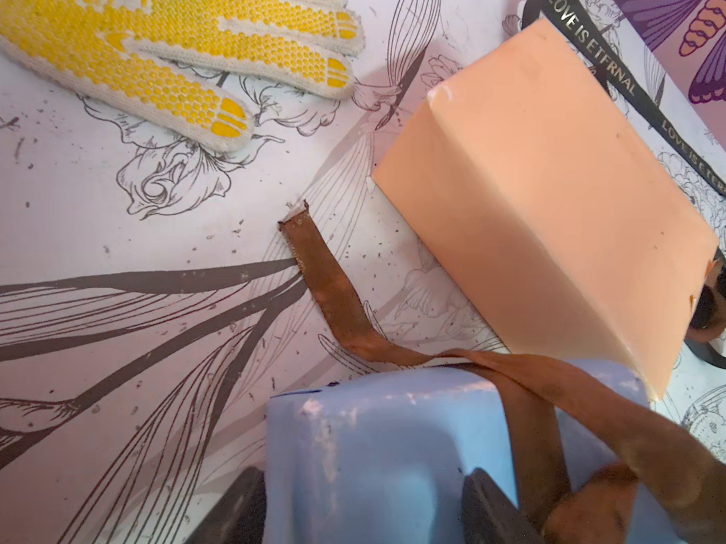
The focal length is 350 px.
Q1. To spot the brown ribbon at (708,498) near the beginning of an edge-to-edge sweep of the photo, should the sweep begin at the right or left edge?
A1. Right.

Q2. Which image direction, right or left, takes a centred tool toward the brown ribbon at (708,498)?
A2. Right.

